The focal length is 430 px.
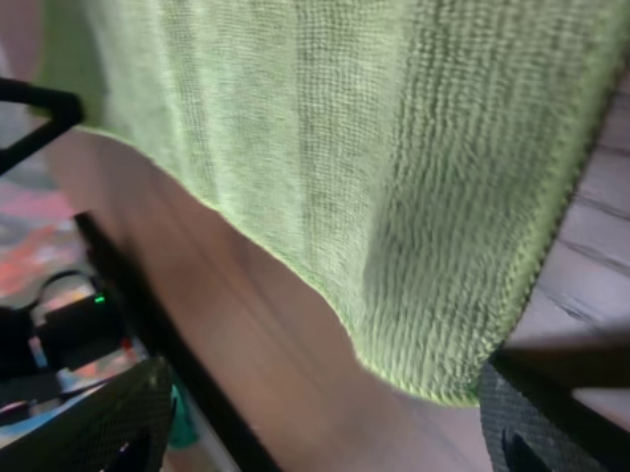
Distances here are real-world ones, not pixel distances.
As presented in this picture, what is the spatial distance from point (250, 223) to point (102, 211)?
0.349 m

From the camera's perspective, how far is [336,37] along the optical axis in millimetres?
92

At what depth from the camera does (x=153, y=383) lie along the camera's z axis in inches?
3.36

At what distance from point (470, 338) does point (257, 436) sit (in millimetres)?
226

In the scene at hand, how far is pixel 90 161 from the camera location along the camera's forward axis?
39.3cm

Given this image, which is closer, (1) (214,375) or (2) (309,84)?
(2) (309,84)

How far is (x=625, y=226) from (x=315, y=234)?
0.079 metres

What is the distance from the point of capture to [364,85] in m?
0.091

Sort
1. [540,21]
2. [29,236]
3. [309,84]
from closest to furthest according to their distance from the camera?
[540,21]
[309,84]
[29,236]

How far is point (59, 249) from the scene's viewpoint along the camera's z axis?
122.2cm

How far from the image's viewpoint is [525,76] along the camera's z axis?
0.211 ft

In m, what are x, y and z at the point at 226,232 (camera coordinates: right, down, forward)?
(-0.038, -0.001, 0.188)

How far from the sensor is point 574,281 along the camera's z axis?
0.230 feet

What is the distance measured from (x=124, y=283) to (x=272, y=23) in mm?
394

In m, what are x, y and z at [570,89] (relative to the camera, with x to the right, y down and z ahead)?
(0.037, -0.021, 0.060)

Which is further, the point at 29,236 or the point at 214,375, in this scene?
the point at 29,236

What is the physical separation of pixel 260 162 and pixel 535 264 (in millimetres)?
88

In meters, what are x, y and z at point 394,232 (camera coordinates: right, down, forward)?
(0.018, -0.001, 0.096)

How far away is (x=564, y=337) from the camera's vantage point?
7.5 cm

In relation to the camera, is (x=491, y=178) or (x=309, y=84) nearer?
(x=491, y=178)

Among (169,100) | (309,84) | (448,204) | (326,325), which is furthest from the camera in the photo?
(169,100)

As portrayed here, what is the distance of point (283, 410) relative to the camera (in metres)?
0.217

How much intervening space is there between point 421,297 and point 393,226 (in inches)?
0.70
